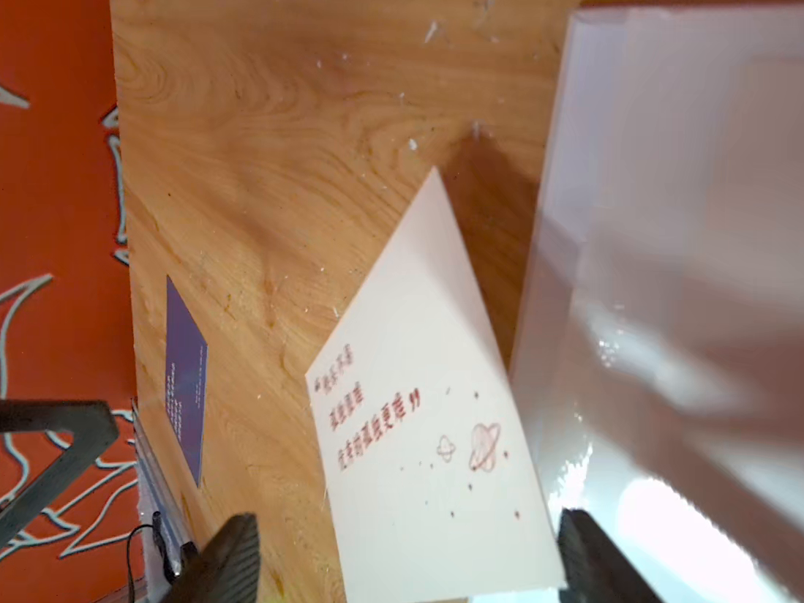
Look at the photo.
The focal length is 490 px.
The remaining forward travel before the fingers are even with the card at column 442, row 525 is 2.6 cm.
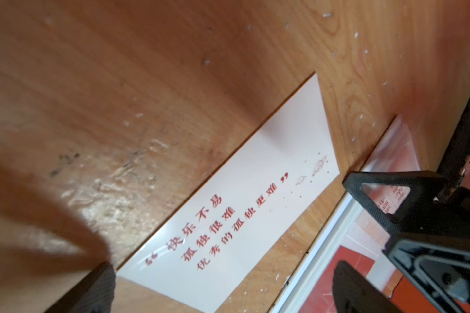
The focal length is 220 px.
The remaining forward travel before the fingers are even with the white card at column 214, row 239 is 3.1 cm.
